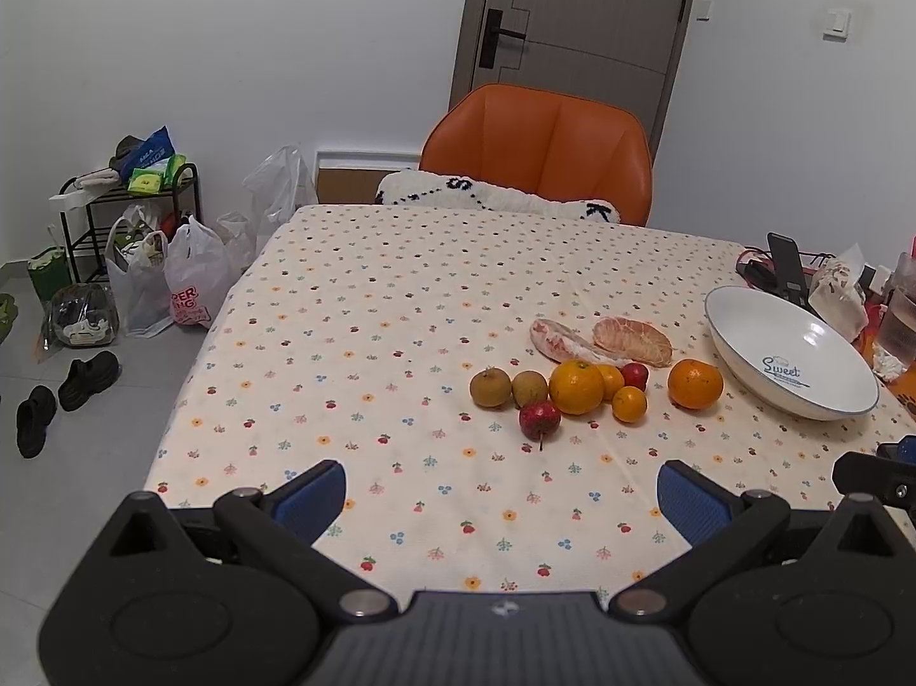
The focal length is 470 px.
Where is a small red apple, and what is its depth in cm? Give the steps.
Position in the image: (539, 418)
Edge pixels: (525, 436), (552, 403)
Size in pixels = √((552 - 525)² + (436 - 403)²) = 43 px
Physical size ≈ 2.6 cm
Depth = focal length × physical size / size in pixels = 470 × 2.6 / 43 = 28.4 cm
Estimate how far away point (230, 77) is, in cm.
131.7
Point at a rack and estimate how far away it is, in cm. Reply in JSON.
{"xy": [133, 194], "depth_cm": 126.0}
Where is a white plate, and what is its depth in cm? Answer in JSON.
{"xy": [751, 344], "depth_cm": 44.0}
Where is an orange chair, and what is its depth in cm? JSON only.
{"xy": [541, 154], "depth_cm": 93.4}
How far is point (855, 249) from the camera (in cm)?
55.3
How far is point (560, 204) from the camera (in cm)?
88.6
